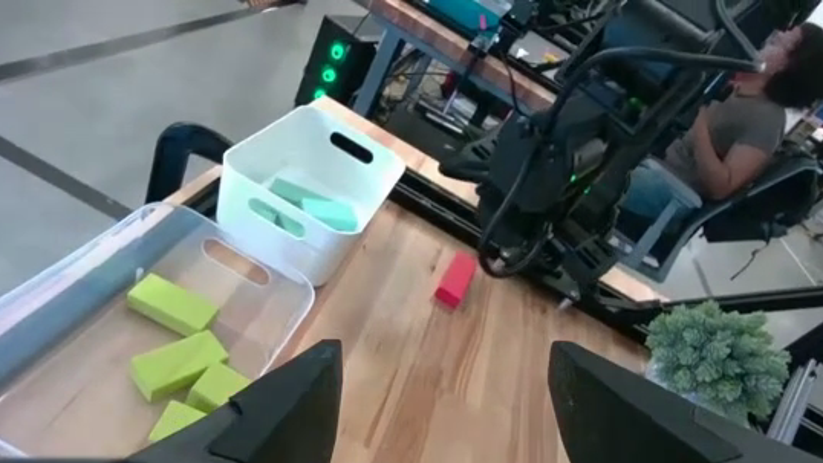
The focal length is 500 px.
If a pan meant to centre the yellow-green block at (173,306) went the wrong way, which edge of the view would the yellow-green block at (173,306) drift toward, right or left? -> left
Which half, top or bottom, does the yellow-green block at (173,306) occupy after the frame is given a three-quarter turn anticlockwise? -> top
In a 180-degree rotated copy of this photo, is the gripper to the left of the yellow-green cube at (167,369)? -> yes
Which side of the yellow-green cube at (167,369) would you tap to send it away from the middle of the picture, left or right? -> right
